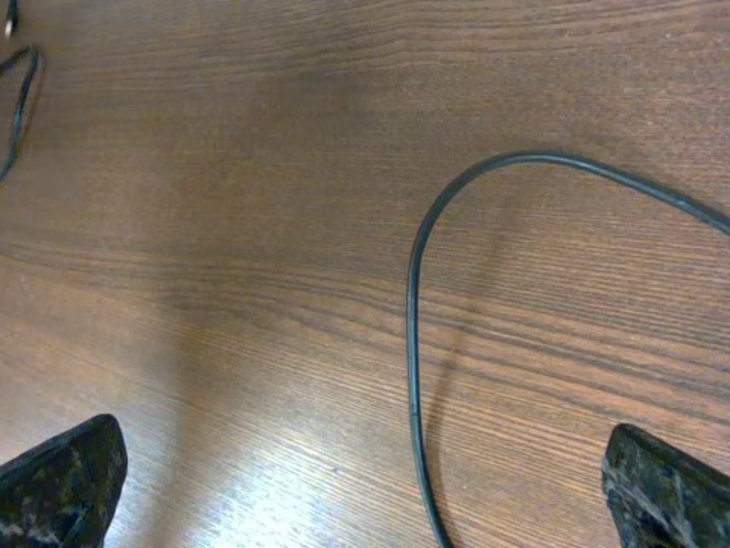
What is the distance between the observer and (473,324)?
24.8 centimetres

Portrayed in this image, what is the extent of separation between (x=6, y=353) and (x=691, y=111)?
566 millimetres

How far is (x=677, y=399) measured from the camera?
0.657 feet

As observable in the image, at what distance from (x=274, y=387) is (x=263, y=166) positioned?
0.481 ft

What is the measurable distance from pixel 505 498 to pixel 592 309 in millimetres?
96

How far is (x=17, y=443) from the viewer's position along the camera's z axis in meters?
0.44

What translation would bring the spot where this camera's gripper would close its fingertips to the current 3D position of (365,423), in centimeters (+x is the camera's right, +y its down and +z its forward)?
(0.0, 4.7, 17.5)

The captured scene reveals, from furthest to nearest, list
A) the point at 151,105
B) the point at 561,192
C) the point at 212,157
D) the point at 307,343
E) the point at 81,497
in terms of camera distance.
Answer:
1. the point at 151,105
2. the point at 212,157
3. the point at 307,343
4. the point at 561,192
5. the point at 81,497

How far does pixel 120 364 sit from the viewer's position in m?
0.38

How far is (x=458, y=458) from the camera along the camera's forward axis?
242 mm

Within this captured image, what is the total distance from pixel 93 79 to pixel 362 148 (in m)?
0.32

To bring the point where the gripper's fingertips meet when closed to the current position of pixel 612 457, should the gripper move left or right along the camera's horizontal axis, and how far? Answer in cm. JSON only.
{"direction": "right", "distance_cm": 4.7}

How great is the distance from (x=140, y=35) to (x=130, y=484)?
373mm

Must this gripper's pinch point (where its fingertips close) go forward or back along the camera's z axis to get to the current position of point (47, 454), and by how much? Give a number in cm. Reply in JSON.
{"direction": "back", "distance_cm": 2.0}

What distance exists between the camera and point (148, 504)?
346 mm

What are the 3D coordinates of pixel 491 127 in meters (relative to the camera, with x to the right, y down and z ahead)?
(0.067, -0.077, 0.258)

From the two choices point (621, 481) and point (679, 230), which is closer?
point (621, 481)

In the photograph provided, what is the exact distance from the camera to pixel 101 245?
0.42m

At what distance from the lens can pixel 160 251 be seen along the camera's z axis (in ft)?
1.24

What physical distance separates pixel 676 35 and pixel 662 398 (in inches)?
6.35

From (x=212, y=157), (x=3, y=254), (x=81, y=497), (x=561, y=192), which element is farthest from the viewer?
(x=3, y=254)

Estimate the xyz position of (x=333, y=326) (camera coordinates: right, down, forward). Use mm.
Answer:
(-18, 31, 289)

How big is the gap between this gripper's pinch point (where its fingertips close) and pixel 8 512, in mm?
56

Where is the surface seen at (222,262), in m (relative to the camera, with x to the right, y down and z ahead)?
(-0.098, -0.008, 0.342)

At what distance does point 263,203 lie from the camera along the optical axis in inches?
13.03

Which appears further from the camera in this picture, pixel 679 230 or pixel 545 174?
pixel 545 174

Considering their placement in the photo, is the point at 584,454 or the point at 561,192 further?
the point at 561,192
